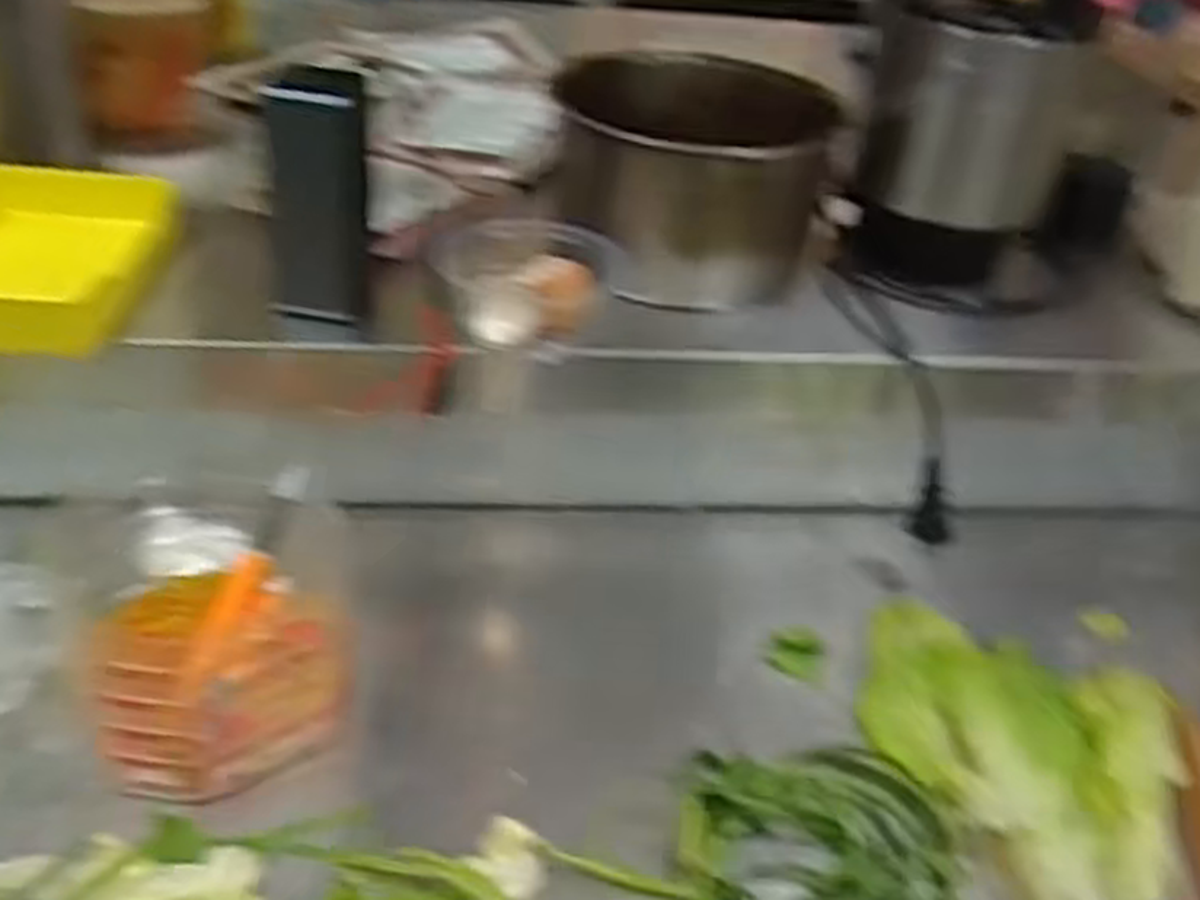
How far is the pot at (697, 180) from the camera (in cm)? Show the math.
Endpoints: (557, 173), (829, 173)
Physical size ≈ 18.4 cm
Size in pixels = 829 − 557 = 272 px
Focal length ≈ 1140 px
Distance from the camera = focal length × physical size ÷ size in pixels = 1140 × 18.4 ÷ 272 = 77.1 cm
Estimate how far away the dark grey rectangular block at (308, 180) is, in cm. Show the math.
Endpoints: (313, 65), (317, 320)
Physical size ≈ 14.3 cm
Size in pixels = √((317 − 313)² + (320 − 65)²) = 255 px
Distance from the camera = focal length × physical size ÷ size in pixels = 1140 × 14.3 ÷ 255 = 63.9 cm
